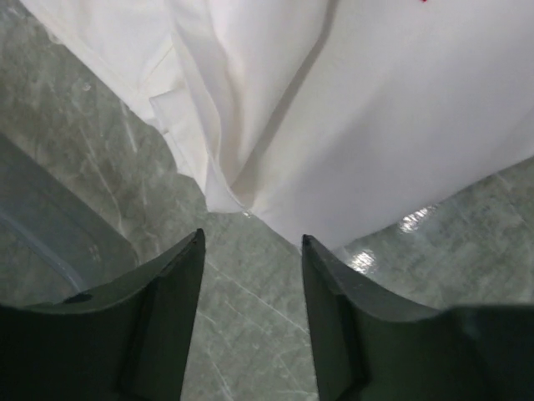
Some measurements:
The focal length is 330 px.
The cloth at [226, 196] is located 3 inches from the end effector's fingertips.
